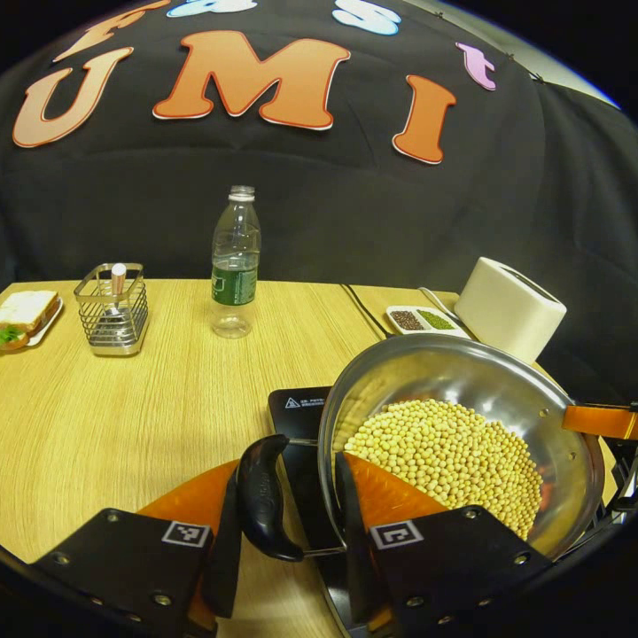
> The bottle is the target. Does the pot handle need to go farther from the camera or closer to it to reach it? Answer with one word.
farther
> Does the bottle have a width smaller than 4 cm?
no
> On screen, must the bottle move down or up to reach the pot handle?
down
